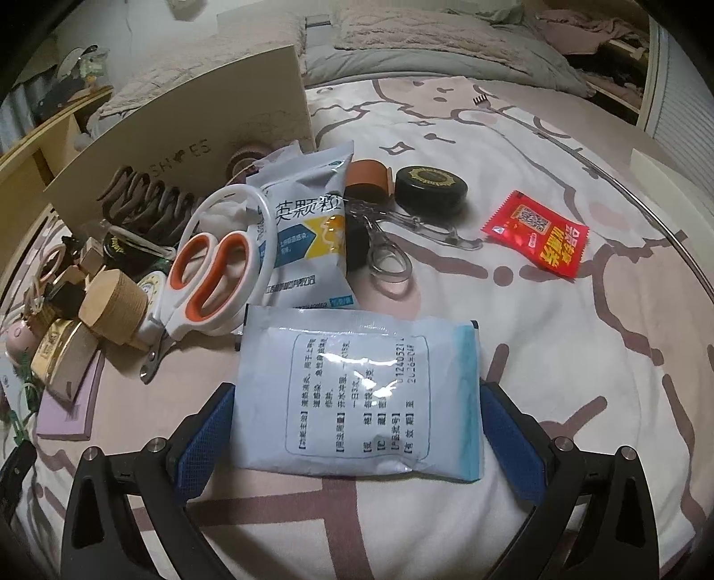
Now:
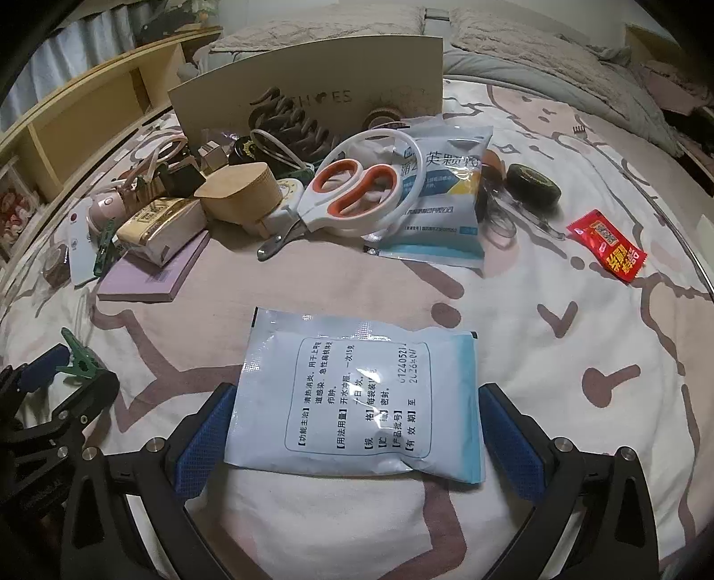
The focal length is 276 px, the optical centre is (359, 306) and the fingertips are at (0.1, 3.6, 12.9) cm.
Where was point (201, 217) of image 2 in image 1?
[90, 338]
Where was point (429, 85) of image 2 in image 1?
[288, 105]
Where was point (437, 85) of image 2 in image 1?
[297, 102]
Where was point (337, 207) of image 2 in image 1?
[194, 306]
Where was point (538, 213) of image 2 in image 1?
[442, 223]
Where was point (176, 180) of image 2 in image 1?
[57, 304]
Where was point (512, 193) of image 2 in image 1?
[405, 207]
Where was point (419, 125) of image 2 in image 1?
[272, 164]
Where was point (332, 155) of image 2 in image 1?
[186, 233]
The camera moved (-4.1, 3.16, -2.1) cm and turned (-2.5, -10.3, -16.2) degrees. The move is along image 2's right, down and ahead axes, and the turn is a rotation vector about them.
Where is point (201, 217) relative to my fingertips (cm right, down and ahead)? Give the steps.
In image 1: (90, 338)
Lens distortion: noticeable, but triangulation still works here
With the camera's turn undone = (90, 338) rotated by (2.5, 10.3, 16.2) degrees = (175, 263)
Disparity in y = 263 − 217 = 46 px
Pixels from centre = 263 − 306 = -43 px
Depth = (focal length × move down − pixels from centre × move ahead) ÷ disparity = (276 × 3.16 − (-43) × (-2.1)) ÷ 46 = (872.16 − 90.3) ÷ 46 = 781.86 ÷ 46 = 17.0 cm
Right of the camera ≈ -11.5 cm
Down from the camera ≈ -6.5 cm
Offset = (right, down, depth) − fingertips = (-11.5, -6.5, 17.0) − (0.1, 3.6, 12.9) = (-11.6, -10.1, 4.1) cm
Between the fingers? no
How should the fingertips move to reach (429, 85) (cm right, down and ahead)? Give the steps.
In image 1: (288, 105)
Lens distortion: too large to triangulate
Depth ≈ 18.8 cm
Right of the camera ≈ 6.4 cm
Down from the camera ≈ -20.4 cm
Offset = (right, down, depth) − fingertips = (6.4, -20.4, 18.8) − (0.1, 3.6, 12.9) = (6.3, -24.0, 5.9) cm
Between the fingers? no
